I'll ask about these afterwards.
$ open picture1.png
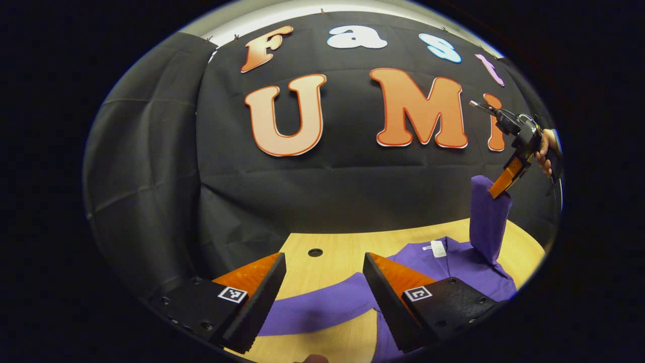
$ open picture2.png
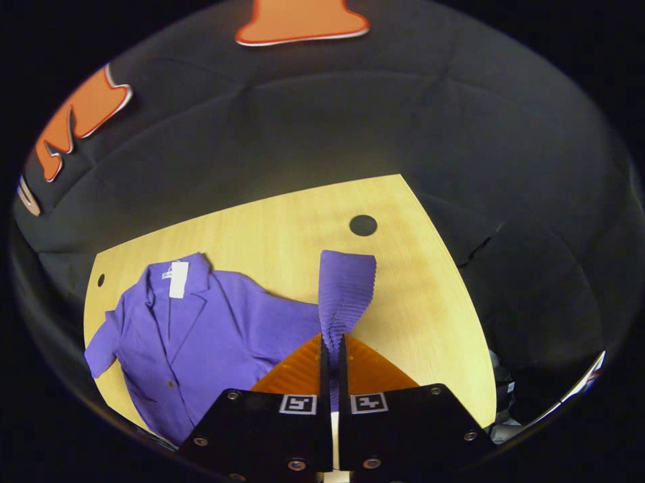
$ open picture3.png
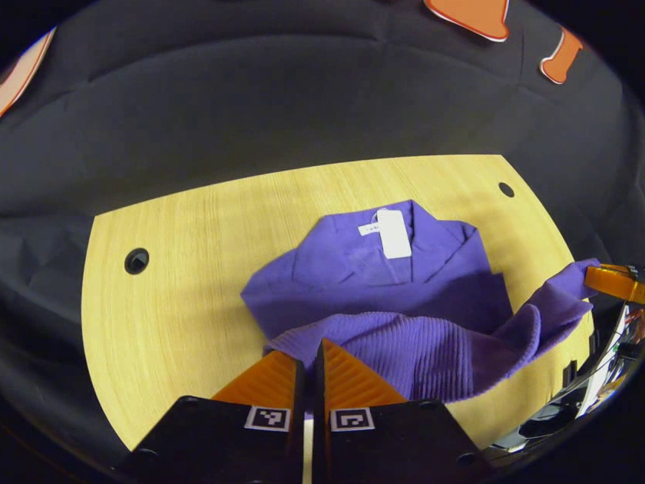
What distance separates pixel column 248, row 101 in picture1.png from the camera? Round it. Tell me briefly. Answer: Around 0.55 m.
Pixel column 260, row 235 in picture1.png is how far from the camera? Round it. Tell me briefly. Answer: Maybe 0.78 m.
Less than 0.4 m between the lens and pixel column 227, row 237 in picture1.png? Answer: nope
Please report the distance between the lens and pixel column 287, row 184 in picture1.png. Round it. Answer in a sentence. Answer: Its depth is about 0.65 m.
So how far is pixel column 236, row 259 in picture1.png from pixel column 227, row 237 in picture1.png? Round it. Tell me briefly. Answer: 0.15 m
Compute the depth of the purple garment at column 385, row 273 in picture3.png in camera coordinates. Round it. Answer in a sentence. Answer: That's 0.39 m.
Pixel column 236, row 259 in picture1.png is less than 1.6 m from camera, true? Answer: yep
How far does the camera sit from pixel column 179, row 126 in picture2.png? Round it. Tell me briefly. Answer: About 0.22 m from the camera.
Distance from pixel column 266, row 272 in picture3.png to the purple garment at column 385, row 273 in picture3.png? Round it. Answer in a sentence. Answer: My estimate is 0.19 m.
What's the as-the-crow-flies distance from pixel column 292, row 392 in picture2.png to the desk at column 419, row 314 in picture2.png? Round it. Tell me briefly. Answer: Estimated: 0.28 m.
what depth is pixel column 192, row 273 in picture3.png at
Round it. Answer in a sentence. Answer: It's 0.36 m away.
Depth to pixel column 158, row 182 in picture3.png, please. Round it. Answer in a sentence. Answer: The depth is 0.39 m.
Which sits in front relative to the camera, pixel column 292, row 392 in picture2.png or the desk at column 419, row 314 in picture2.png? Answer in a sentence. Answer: Pixel column 292, row 392 in picture2.png sits closer.
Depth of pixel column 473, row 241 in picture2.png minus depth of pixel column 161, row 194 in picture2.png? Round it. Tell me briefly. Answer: 0.28 m farther.
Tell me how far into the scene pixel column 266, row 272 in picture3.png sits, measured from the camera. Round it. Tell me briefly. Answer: Roughly 0.37 m.
